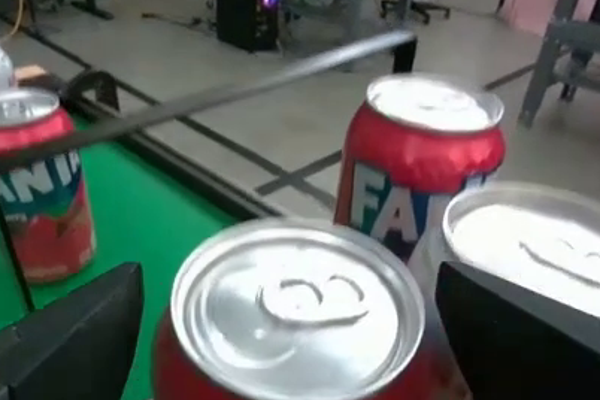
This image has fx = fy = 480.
Relative to the gripper's current aim, how far over and up or down is the red Fanta can at pixel (415, 163)? I need it in cm. A rough figure will do. Digits only. Count right and down as positive.
=> (5, -1)
hey which is nearer the gripper tips, the red canned beverage at pixel (294, 350) or the silver-topped can at pixel (564, 275)?
=> red canned beverage
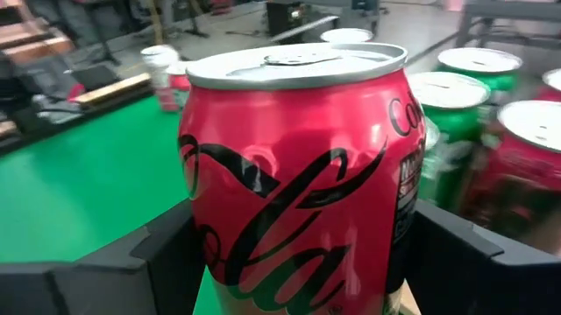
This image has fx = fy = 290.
Relative to the gripper's current aim, how far over and up or down is the red can at pixel (298, 175)? I need it in cm. A rough figure will do. Digits only. Positive means right and down.
=> (-1, -3)
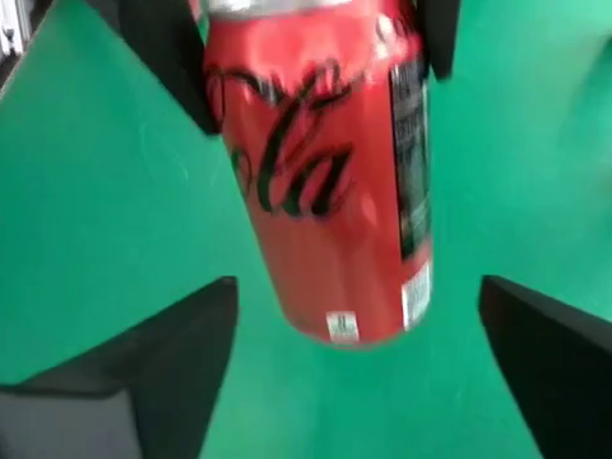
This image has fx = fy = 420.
Relative to the gripper's current aim, how far over and up or down is the red can at pixel (325, 179)? I need it in cm. A rough figure will do. Digits only. Count right and down as positive.
=> (-1, -3)
